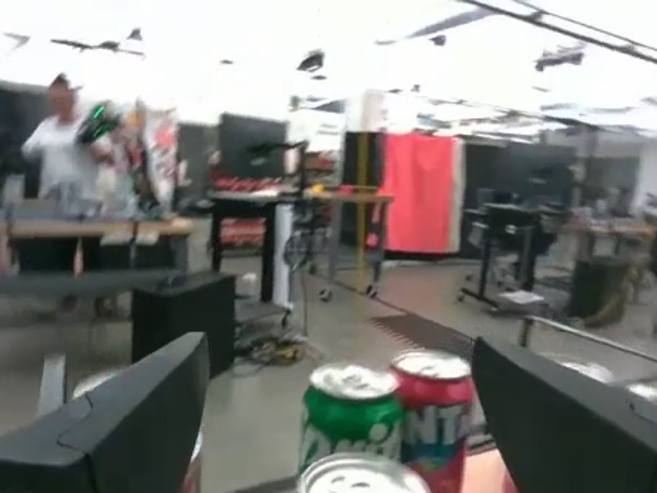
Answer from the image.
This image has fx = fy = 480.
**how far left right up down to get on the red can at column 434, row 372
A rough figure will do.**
3 inches to the right; 5 inches down.

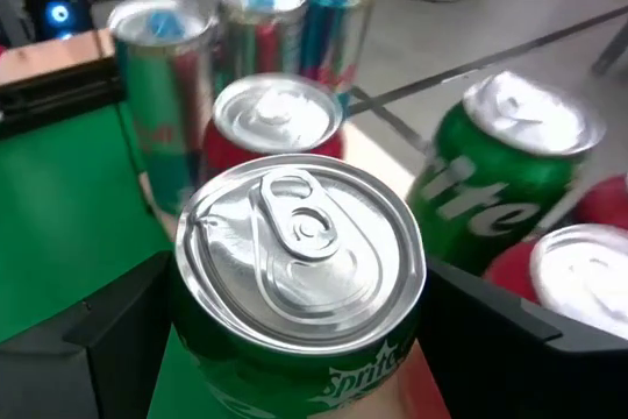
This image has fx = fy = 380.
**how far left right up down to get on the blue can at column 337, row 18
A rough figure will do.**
1 inch to the right; 3 inches up.

